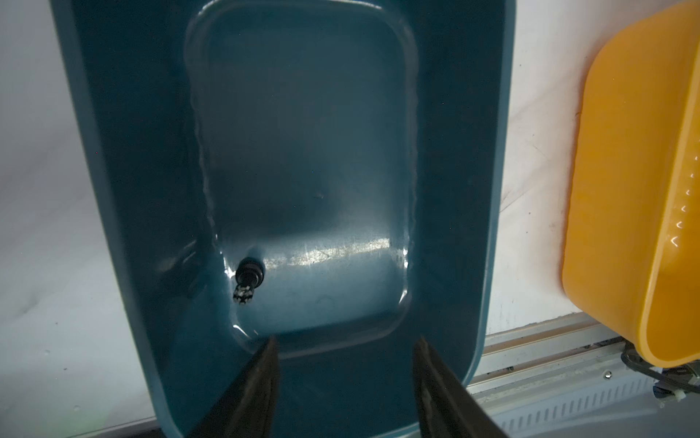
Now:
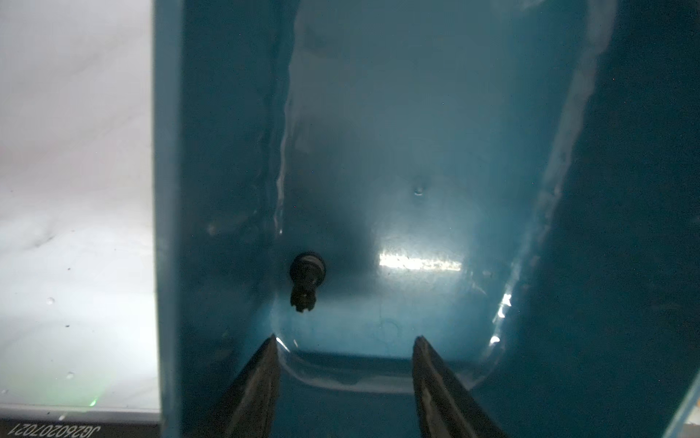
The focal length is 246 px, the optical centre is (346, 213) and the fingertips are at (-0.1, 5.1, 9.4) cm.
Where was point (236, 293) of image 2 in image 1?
[195, 306]
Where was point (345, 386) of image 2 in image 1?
[303, 352]
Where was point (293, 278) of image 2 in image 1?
[239, 283]
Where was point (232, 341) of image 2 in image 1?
[201, 344]
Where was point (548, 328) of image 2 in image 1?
[428, 270]
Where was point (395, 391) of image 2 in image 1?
[341, 346]
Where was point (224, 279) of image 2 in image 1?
[182, 299]
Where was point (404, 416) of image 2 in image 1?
[356, 363]
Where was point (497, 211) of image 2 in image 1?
[380, 196]
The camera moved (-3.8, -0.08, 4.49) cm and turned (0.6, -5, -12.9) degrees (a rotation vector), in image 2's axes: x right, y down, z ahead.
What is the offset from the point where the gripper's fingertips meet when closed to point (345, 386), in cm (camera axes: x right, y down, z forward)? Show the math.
Match in image 1: (303, 352)
Lens distortion: small
Without the rotation = (303, 352) rotated by (-0.6, 5, 12.9) degrees = (295, 342)
Parallax in x = 295 - 345 = -50 px
Pixels from centre = 295 - 346 = -51 px
Depth = (focal length * move right - pixels from centre * move ahead) / parallax = (246 * (-3.8) - (-51) * 4.49) / (-50) = (-934.8 - (-228.99)) / (-50) = -705.81 / (-50) = 14.1 cm
Right of the camera: about -0.1 cm
Down from the camera: about 9.3 cm
Offset = (right, down, depth) - fingertips = (-0.1, 9.3, 14.1) - (-0.1, 5.1, 9.4) = (0.0, 4.2, 4.7) cm
Is that point where the fingertips would close? no
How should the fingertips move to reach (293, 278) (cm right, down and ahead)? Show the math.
Match in image 1: (239, 283)
Lens distortion: small
Without the rotation = (239, 283) rotated by (-0.6, 5, 12.9) degrees = (251, 261)
Parallax in x = 251 - 293 = -42 px
Pixels from centre = 251 - 346 = -95 px
Depth = (focal length * move right - pixels from centre * move ahead) / parallax = (246 * (-3.8) - (-95) * 4.49) / (-42) = (-934.8 - (-426.55)) / (-42) = -508.25 / (-42) = 12.1 cm
Right of the camera: about -2.6 cm
Down from the camera: about 3.0 cm
Offset = (right, down, depth) - fingertips = (-2.6, 3.0, 12.1) - (-0.1, 5.1, 9.4) = (-2.5, -2.1, 2.7) cm
Is that point where the fingertips would close? no
